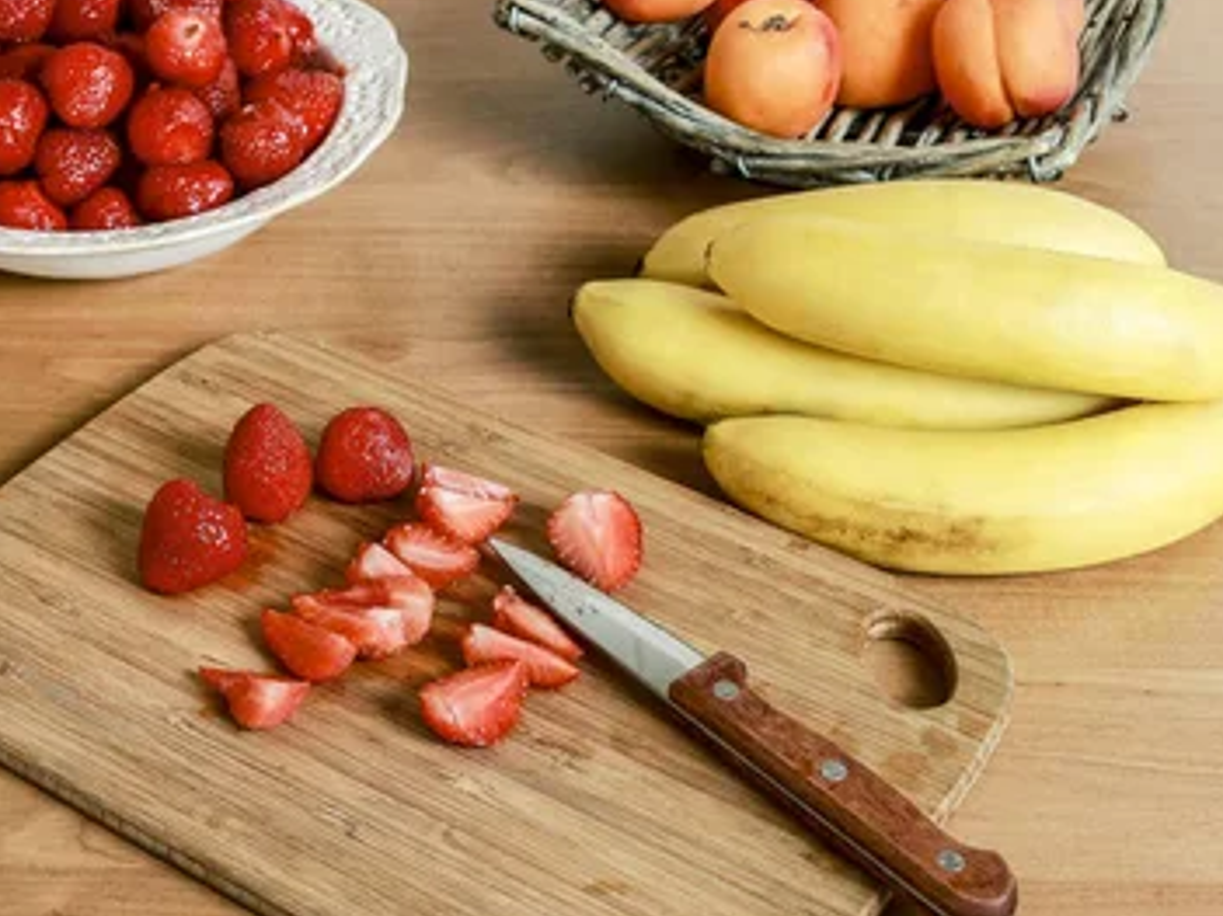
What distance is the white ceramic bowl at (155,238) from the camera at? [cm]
Roughly 106.1 cm from the viewpoint.
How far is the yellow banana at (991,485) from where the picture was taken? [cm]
The depth is 95.1 cm.
